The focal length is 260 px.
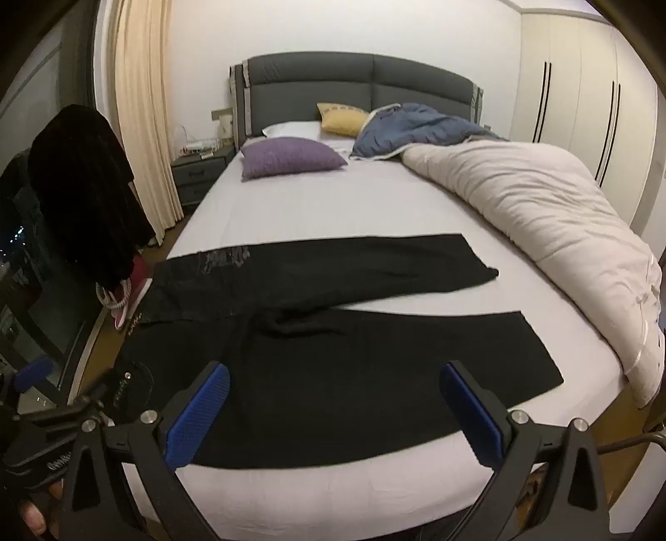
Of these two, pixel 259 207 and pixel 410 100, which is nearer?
pixel 259 207

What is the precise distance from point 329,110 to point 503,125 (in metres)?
2.110

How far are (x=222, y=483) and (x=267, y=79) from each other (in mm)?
2243

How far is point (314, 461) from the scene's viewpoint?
0.811 ft

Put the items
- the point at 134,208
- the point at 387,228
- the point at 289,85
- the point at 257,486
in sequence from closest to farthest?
the point at 257,486
the point at 387,228
the point at 134,208
the point at 289,85

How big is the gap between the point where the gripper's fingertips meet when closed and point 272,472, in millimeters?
225

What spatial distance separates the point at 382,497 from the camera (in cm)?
22.0

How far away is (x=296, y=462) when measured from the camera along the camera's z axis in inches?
9.63

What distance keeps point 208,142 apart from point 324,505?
7.390 feet

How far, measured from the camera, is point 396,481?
9.27 inches

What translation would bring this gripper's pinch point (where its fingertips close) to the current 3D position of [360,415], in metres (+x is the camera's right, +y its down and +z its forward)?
(0.034, 0.121, 0.163)

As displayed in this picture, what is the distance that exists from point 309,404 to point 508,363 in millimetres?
323

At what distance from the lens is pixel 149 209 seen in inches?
56.46

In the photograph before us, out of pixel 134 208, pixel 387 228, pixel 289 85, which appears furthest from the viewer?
pixel 289 85

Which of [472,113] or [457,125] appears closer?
[457,125]

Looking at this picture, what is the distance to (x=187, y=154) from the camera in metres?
1.611

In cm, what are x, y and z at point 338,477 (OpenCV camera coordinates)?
(0.7, 22.1, 24.1)

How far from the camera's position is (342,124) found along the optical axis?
1.387m

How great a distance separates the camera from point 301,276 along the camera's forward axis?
18.31 inches

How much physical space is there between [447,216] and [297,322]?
25.75 inches

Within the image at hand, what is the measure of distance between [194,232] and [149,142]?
1373 millimetres

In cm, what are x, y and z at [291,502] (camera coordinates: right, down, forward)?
(-4.7, 24.3, 21.5)

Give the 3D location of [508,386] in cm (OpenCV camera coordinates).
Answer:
(27.3, 15.1, 30.7)

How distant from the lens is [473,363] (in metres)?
0.340

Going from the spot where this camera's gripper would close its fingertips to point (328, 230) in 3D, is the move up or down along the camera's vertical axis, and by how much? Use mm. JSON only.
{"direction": "up", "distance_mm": 189}

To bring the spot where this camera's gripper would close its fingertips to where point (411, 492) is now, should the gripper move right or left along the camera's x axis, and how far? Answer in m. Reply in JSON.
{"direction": "right", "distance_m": 0.092}
